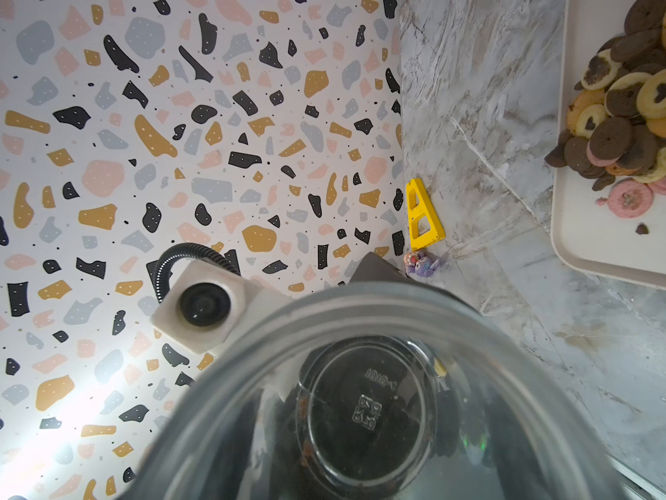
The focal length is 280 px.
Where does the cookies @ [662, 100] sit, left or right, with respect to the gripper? right
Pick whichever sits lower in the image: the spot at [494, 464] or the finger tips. the spot at [494, 464]
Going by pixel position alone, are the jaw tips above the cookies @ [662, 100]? no
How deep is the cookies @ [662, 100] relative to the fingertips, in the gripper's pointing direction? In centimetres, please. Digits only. 16.1
